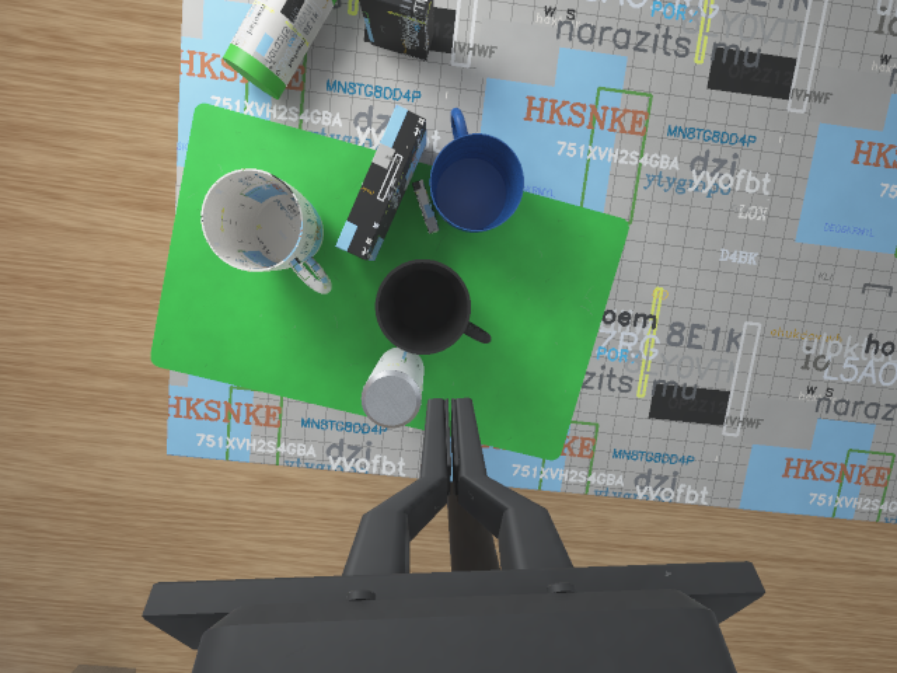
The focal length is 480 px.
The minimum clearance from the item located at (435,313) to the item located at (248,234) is 5 cm.
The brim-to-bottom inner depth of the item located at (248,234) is 11 cm.
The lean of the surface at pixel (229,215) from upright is 3 deg.
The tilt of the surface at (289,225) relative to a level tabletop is 0 deg.
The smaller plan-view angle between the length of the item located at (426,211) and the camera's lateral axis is 71 deg.
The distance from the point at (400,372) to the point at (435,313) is 14 cm.
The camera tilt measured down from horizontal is 82 deg.
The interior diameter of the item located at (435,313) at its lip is 8 cm.
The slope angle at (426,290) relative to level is 0 deg.
